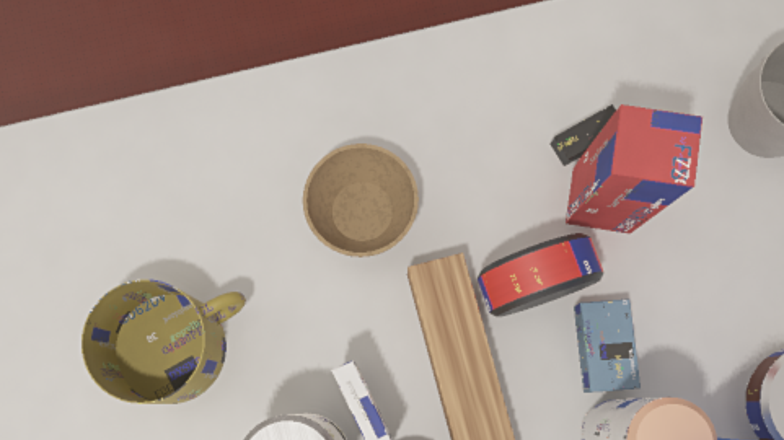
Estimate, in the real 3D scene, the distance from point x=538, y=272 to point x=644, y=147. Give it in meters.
About 0.105 meters.
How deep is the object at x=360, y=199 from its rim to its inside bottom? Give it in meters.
About 0.037 meters.
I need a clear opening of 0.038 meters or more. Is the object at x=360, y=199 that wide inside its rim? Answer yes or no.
Yes.
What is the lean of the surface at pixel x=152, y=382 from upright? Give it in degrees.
About 90 degrees.
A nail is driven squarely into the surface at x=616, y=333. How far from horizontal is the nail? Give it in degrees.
About 90 degrees.
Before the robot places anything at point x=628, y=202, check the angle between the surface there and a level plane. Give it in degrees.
About 90 degrees.
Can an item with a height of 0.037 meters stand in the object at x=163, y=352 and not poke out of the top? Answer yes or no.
Yes.
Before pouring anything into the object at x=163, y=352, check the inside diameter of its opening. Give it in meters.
About 0.083 meters.
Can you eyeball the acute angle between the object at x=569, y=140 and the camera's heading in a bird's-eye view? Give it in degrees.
About 61 degrees.
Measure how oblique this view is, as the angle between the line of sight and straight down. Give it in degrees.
About 13 degrees.
